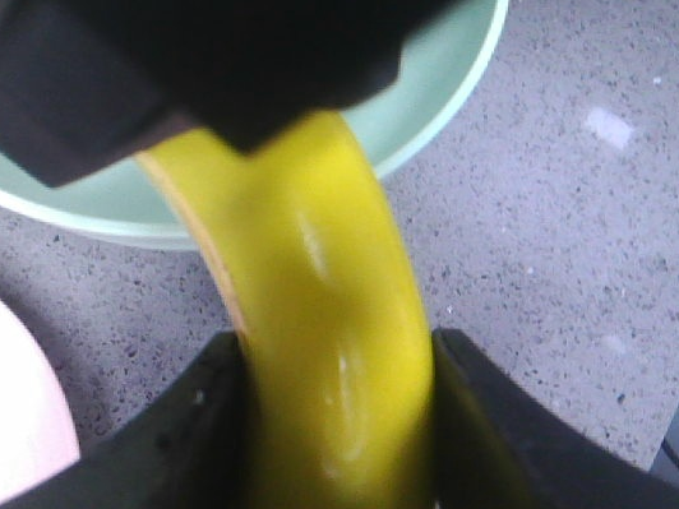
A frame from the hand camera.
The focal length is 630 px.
**I'd like the distance from the camera to point (x=523, y=495).**
68mm

**Tell me the distance from the viewpoint to point (x=572, y=79).**
294mm

**Find which of point (x=105, y=412) and point (x=361, y=198) lies farther from the camera.**
point (x=105, y=412)

